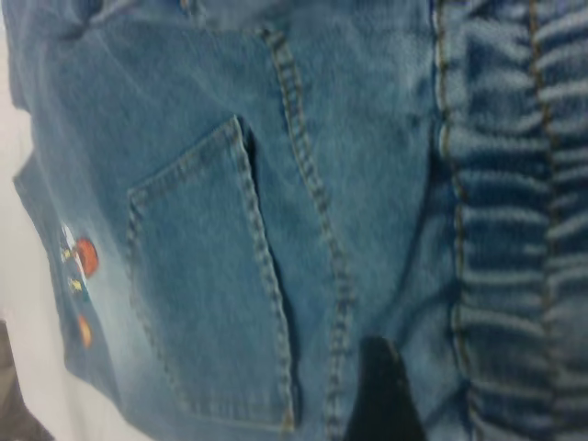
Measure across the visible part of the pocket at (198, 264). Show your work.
Actual size ≈ 12.1 cm
Edges: (174, 162), (237, 423)
Size in pixels = √((237 - 174)² + (423 - 162)²) = 268 px
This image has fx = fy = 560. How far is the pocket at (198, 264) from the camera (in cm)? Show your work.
Depth = focal length · actual size / size in pixels = 560 · 12.1 / 268 = 25.3 cm
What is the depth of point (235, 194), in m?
0.219
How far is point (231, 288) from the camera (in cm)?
23.6
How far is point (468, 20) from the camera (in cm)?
13.1
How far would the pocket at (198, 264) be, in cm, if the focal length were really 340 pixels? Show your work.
Depth = focal length · actual size / size in pixels = 340 · 12.1 / 268 = 15.4 cm
